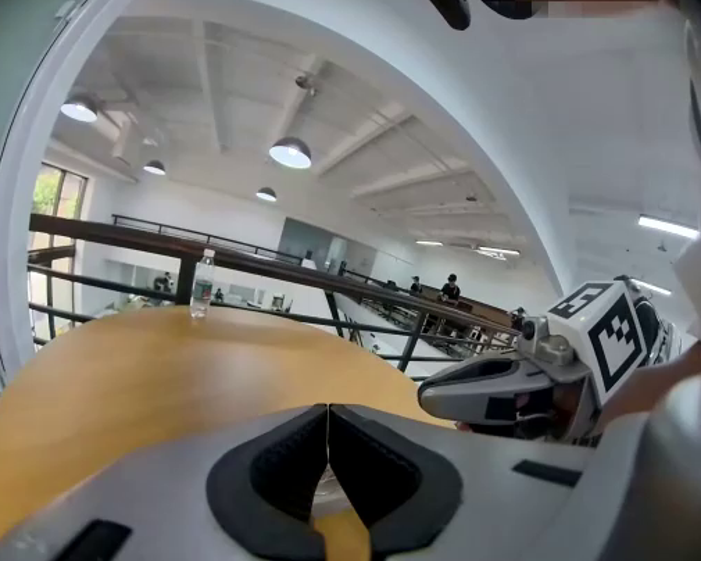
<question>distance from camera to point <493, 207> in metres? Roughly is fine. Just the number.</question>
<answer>5.3</answer>
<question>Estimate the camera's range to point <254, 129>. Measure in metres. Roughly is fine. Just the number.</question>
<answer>4.8</answer>
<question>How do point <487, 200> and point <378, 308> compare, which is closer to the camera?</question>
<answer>point <487, 200></answer>
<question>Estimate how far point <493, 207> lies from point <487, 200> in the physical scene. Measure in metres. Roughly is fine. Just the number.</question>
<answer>0.3</answer>
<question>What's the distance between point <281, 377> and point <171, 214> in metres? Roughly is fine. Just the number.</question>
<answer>8.7</answer>
